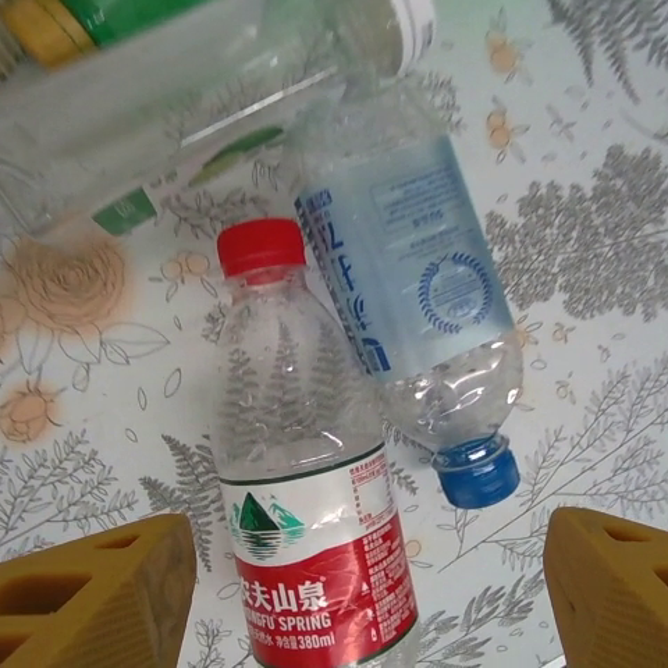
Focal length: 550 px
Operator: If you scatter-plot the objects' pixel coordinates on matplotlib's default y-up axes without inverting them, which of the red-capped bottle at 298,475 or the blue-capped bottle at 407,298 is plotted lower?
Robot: the blue-capped bottle
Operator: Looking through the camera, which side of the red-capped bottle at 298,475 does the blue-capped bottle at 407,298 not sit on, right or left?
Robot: left
